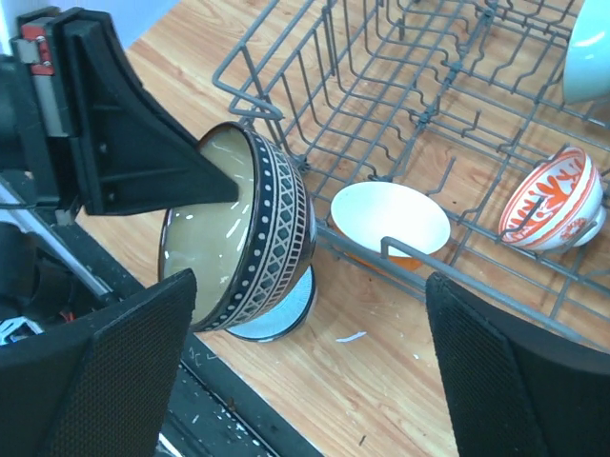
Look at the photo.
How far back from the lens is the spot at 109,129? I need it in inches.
8.7 inches
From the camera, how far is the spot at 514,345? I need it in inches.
3.2 inches
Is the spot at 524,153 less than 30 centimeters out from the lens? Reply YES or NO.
NO
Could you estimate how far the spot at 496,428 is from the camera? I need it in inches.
3.5 inches
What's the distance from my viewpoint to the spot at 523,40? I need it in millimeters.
548 millimeters
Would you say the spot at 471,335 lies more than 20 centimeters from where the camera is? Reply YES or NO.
NO
